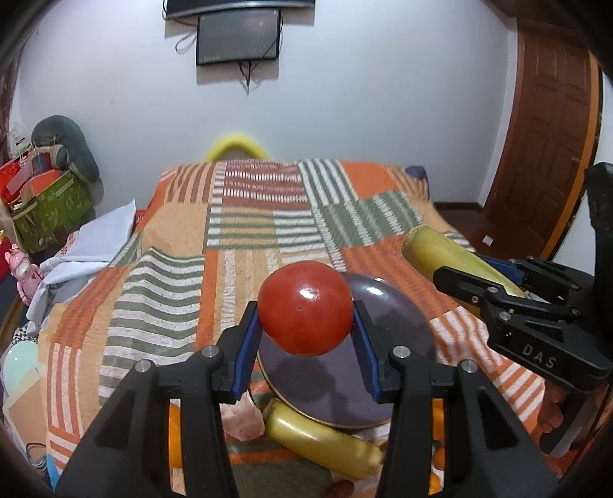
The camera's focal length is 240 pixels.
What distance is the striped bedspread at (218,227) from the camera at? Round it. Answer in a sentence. The camera is separated from the striped bedspread at (218,227) by 38 cm.
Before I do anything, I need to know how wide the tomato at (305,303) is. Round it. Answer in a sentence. The physical width of the tomato at (305,303) comes out to 4 cm.
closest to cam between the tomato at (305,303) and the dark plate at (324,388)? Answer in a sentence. Looking at the tomato at (305,303) and the dark plate at (324,388), what sits nearer the lens is the tomato.
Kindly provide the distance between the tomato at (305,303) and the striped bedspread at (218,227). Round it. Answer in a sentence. The striped bedspread at (218,227) lies at a distance from the tomato at (305,303) of about 33 cm.
